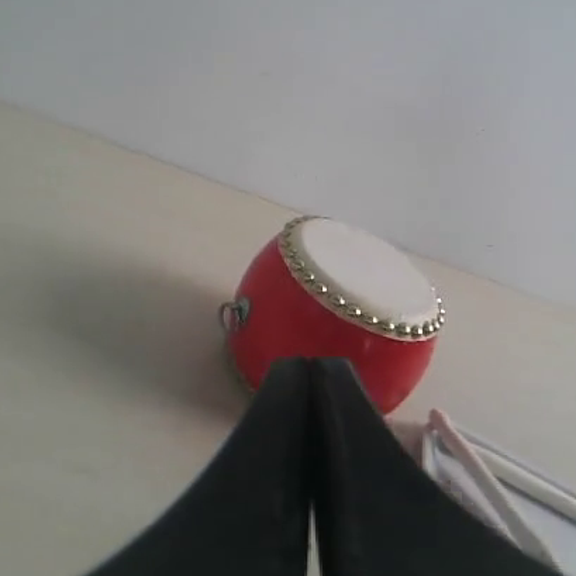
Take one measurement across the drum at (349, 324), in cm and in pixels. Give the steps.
Real span ≈ 13.3 cm
Edge pixels: (239, 284), (431, 354)
Span in the image = √((431 - 239)² + (354 - 284)²) = 204 px
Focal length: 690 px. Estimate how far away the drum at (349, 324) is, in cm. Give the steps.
Distance = focal length × real span / span in the image = 690 × 13.3 / 204 = 45.0 cm
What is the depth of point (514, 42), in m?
0.68
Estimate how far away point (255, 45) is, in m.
0.64
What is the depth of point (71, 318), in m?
0.45
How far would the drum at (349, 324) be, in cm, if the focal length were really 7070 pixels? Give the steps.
Distance = focal length × real span / span in the image = 7070 × 13.3 / 204 = 460.9 cm
